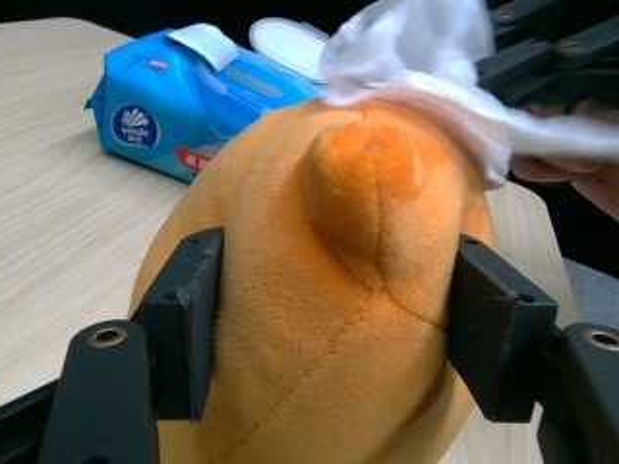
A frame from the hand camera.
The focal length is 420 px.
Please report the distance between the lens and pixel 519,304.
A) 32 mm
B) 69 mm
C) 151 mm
B) 69 mm
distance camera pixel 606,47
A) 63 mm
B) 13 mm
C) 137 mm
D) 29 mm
C) 137 mm
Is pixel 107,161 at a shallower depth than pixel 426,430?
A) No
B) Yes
A) No
